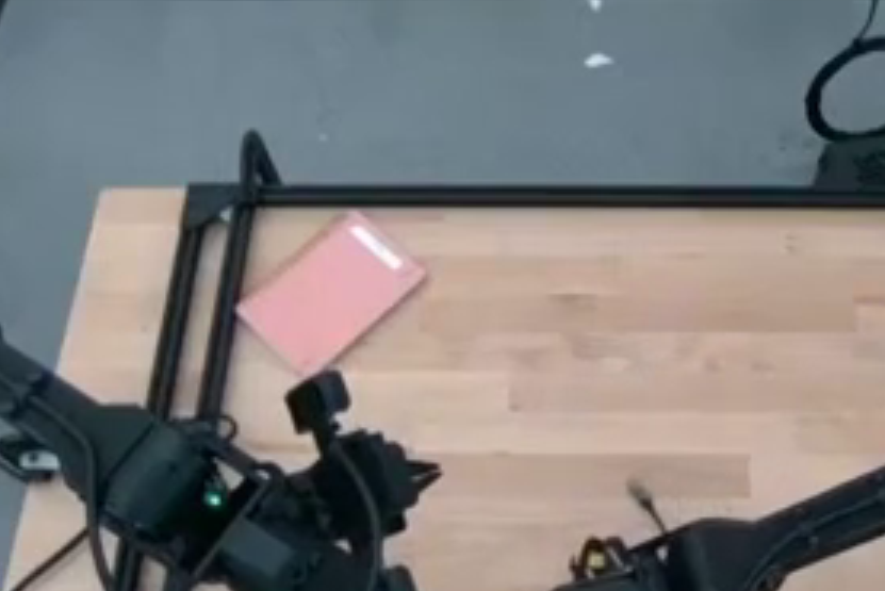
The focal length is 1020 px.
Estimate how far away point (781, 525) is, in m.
0.73
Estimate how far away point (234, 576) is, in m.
0.61
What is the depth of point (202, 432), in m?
0.62
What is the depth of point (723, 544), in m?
0.75
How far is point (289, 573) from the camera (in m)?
0.59
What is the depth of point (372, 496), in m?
0.67
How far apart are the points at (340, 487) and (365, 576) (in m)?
0.08
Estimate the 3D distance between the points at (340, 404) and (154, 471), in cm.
15.4
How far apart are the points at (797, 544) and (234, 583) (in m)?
0.38
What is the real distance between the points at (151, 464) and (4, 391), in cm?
11.2
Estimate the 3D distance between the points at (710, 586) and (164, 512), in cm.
37.7
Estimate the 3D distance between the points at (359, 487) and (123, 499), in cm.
14.7
